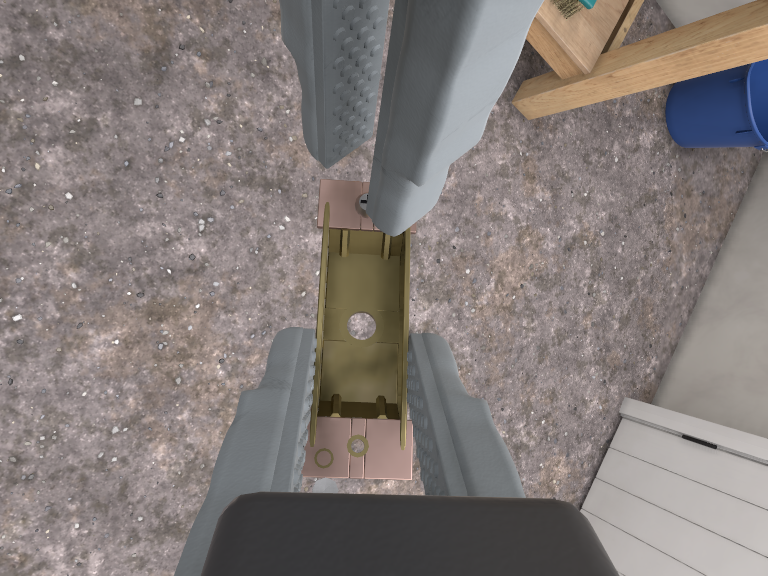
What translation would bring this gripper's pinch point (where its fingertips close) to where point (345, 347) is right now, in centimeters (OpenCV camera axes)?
(-0.5, -0.2, 0.5)

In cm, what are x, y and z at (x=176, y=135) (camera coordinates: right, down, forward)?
(-38.7, -28.4, 106.7)

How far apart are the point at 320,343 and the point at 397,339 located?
2.5cm

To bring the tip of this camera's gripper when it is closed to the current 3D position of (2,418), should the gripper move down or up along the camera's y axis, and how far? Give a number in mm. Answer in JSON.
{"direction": "down", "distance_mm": 202}

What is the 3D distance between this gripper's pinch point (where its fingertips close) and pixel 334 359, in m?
0.009

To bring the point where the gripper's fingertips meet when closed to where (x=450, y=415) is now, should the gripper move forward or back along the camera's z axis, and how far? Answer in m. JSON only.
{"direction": "back", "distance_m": 0.045}

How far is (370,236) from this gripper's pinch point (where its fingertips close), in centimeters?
3.7

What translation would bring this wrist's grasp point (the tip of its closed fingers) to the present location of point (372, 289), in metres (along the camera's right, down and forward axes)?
(0.003, -0.020, 0.010)

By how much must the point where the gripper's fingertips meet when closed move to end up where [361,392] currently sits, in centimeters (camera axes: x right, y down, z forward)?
(0.0, 1.1, 0.1)

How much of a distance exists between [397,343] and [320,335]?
0.083ft

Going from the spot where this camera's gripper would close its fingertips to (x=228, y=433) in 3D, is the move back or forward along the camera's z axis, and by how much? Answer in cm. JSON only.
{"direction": "back", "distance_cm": 5.7}

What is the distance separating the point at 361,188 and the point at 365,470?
8.3 cm

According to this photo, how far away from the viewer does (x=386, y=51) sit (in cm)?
125.6

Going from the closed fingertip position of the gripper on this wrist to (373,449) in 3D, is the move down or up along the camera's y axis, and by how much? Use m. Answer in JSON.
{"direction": "down", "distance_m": 0.024}

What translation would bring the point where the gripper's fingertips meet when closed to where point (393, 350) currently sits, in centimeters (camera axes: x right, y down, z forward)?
(1.0, -0.1, 0.6)

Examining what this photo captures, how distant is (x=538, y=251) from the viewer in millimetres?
1511

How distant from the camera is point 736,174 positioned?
189.2cm

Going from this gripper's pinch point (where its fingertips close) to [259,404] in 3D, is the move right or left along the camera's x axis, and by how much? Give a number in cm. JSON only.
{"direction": "left", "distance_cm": 2.0}

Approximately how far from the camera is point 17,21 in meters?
0.938

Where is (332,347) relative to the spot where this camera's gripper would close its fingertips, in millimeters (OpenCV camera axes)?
(-9, -2, 4)
